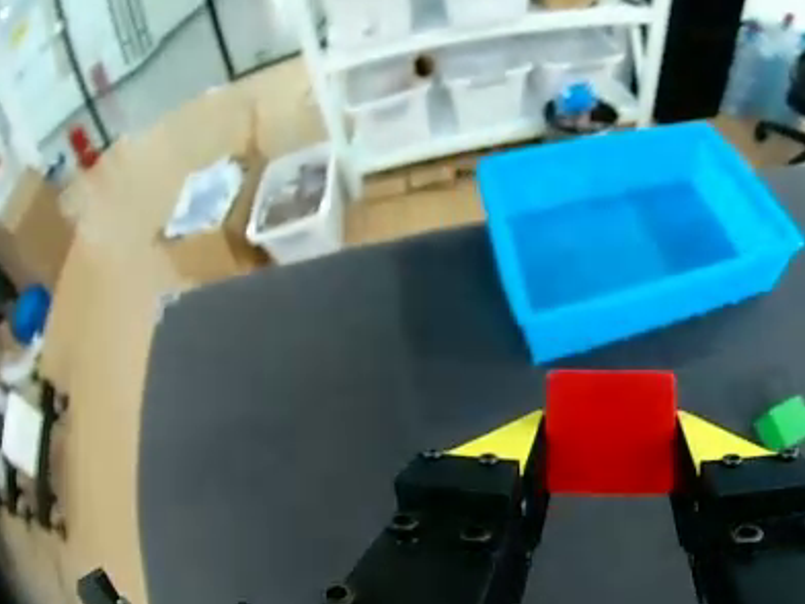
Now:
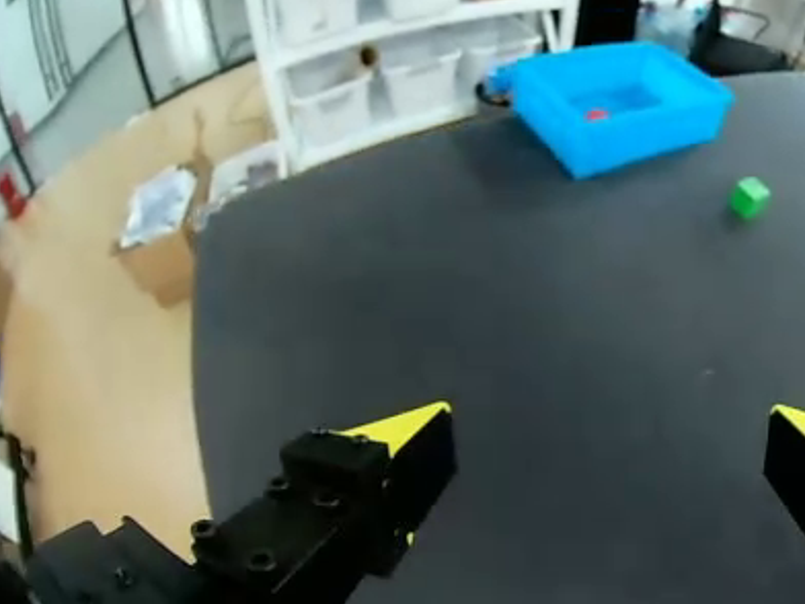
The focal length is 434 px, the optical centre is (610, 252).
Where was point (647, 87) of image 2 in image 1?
[700, 192]
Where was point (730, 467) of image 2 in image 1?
out of view
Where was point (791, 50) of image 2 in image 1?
out of view
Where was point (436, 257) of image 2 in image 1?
[335, 459]
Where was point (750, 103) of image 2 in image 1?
out of view
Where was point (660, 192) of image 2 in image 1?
hidden
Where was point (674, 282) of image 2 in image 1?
[619, 564]
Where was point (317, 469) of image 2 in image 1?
on the gripper
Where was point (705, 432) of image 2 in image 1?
out of view
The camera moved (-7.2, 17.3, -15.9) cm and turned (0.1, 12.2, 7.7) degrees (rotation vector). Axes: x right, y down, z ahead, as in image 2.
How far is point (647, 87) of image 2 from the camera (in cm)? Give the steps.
In image 1: (700, 192)
Lens distortion: too large to triangulate
Estimated depth ≈ 61.8 cm
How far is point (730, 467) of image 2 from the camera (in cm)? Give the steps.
In image 1: out of view, so can't triangulate
Estimated depth ≈ 27.6 cm
